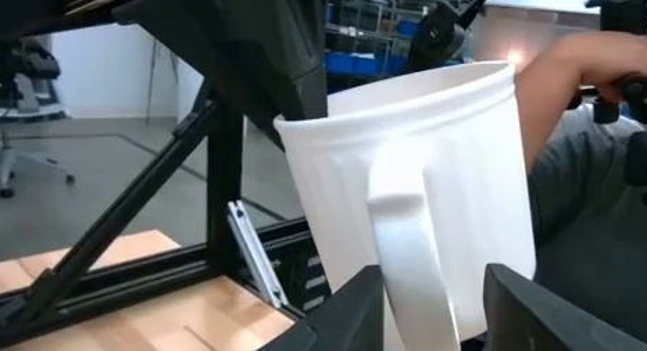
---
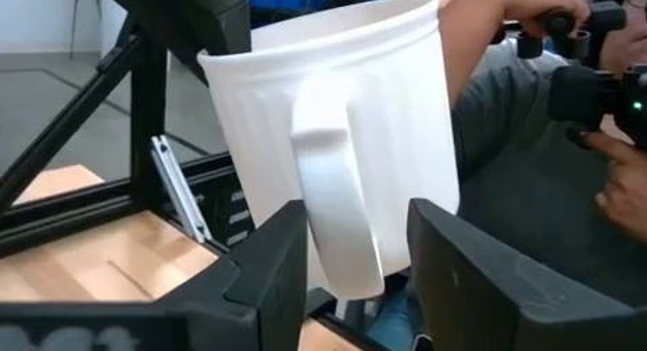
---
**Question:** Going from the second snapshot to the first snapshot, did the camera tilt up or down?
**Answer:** up

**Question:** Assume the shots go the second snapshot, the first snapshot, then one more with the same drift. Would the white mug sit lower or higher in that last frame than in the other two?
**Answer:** lower

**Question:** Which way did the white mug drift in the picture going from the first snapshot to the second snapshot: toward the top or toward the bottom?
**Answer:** toward the top

